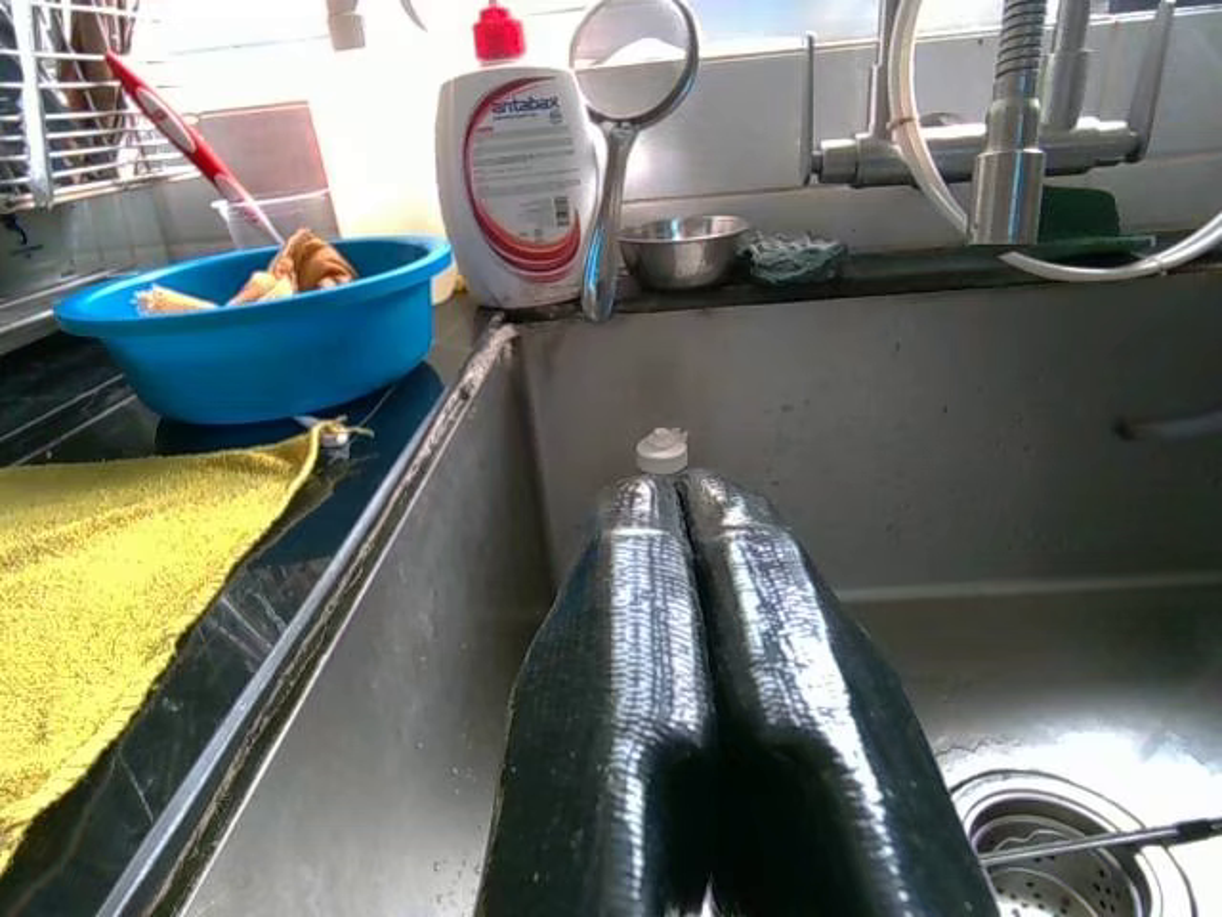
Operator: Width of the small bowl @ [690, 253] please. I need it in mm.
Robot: Maybe 67 mm.
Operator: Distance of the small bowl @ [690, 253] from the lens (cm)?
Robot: I'd say 44.2 cm.
